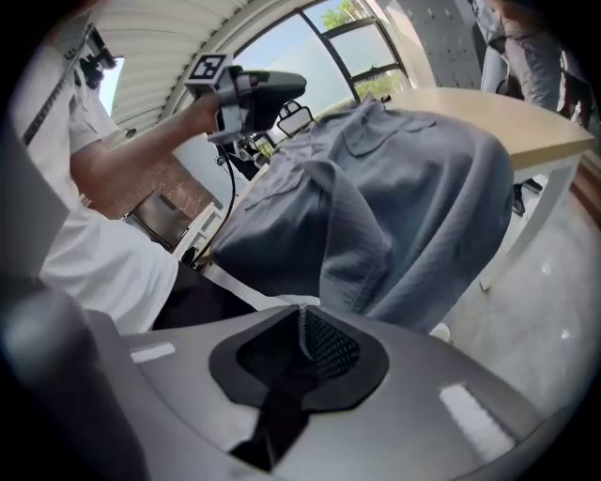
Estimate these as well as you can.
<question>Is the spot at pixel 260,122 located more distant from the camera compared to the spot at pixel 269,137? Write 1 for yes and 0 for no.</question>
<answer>0</answer>
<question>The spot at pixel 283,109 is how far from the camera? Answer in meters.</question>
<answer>1.56 m, roughly.</answer>
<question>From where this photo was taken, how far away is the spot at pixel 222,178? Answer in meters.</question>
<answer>I'd say 2.77 m.</answer>
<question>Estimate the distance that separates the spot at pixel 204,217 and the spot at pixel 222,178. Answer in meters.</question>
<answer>~2.17 m</answer>
